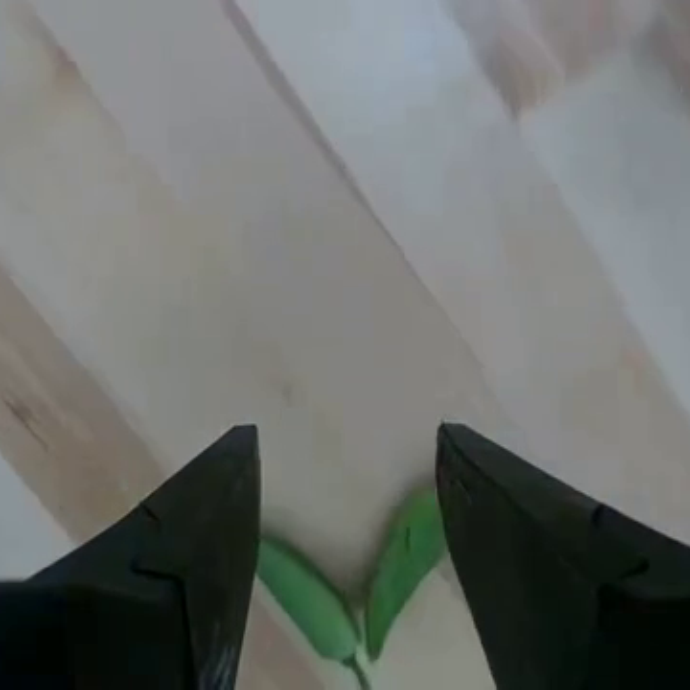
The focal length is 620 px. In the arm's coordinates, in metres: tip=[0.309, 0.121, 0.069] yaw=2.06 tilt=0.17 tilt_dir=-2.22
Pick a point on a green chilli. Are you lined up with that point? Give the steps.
Green chilli: pixel (416, 547)
Spot straight below the gripper: (346, 361)
Error right in the picture ≈ 0.022 m
Error up in the picture ≈ -0.056 m
Picture right, in the arm's axes = (cos(yaw), sin(yaw)) = (cos(2.06), sin(2.06)) = (-0.470, 0.883)
Picture up, in the arm's axes = (-sin(yaw), cos(yaw)) = (-0.883, -0.470)
Move = error right × picture right + error up × picture up = 0.022 × (-0.470, 0.883) + (-0.056) × (-0.883, -0.470) = (0.039, 0.046) m
Target = tip + move = (0.309, 0.121) + (0.039, 0.046) = (0.348, 0.167) m
Distance to move = √(0.039² + 0.046²) = 0.060 m
Lined up (within 0.02 m)? 0.060 ≥ 0.02, so no
